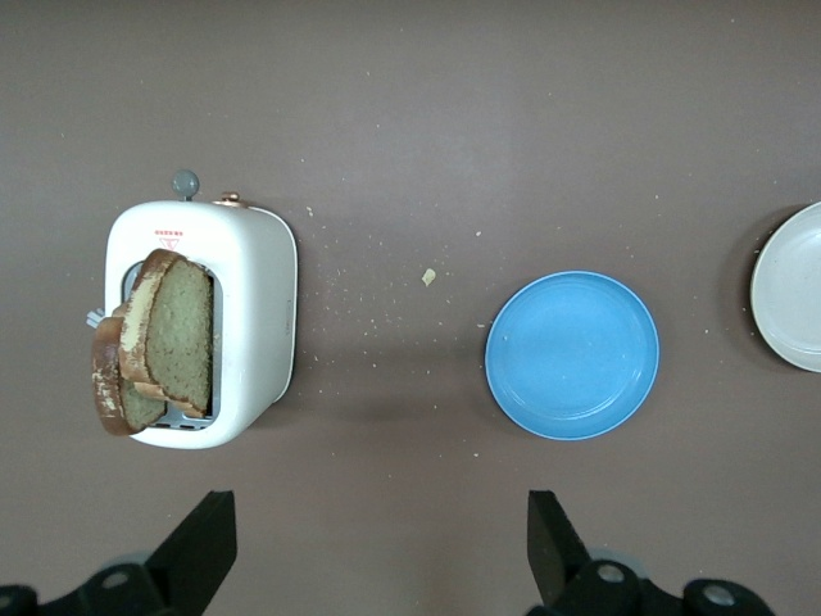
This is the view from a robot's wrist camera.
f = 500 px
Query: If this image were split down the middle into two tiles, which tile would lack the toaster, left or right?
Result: right
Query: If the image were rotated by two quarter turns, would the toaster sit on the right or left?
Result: right
